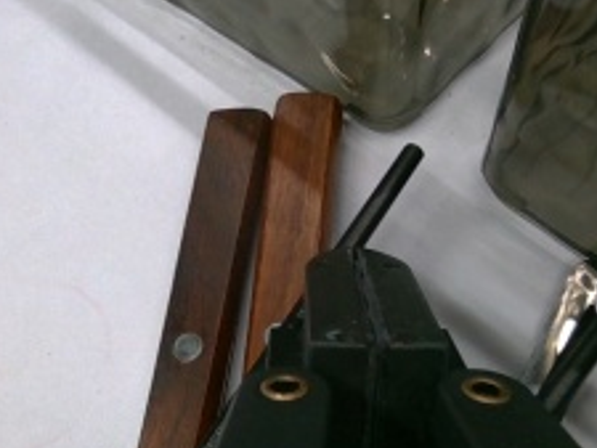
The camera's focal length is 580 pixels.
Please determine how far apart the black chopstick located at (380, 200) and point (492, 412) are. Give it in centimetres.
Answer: ~6.1 centimetres
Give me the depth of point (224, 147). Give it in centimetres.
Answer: 13.4 centimetres.
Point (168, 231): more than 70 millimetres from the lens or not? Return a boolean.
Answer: true
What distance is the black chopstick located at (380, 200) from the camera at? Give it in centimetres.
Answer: Around 11.8 centimetres.
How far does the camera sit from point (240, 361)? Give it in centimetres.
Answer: Approximately 11.5 centimetres.
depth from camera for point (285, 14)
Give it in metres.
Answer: It's 0.134 metres away.
